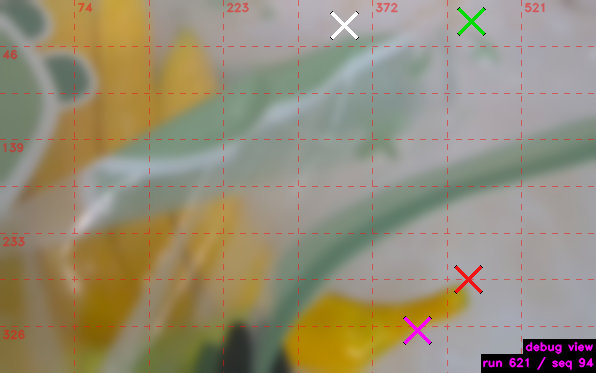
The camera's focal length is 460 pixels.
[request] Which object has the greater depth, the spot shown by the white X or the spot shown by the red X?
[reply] The spot shown by the white X
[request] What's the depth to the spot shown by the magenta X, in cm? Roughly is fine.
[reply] 25 centimetres
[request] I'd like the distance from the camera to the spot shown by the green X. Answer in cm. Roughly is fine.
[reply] 32 centimetres
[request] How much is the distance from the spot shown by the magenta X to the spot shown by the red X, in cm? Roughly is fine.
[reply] 4 centimetres
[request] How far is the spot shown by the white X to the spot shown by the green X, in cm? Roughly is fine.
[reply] 9 centimetres
